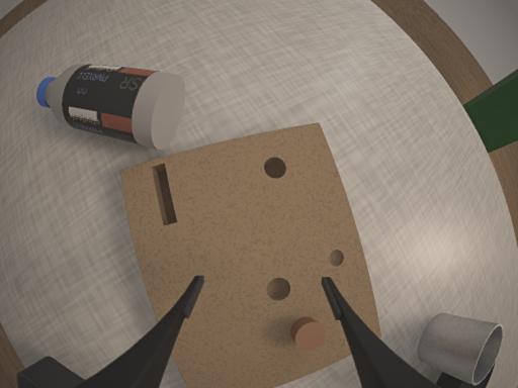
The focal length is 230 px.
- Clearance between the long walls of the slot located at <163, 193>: 1.0 cm
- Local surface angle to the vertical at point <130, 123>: 36°
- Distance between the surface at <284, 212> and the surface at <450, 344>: 21.3 cm
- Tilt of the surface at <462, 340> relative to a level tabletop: 90°
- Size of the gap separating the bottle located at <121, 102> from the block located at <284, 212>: 0.6 cm
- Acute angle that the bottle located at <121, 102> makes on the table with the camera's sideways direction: 14°
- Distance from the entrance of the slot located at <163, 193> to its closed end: 1.6 cm
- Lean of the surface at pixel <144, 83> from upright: 84°
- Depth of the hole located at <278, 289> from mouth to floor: 0.7 cm
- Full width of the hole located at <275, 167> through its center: 1.6 cm
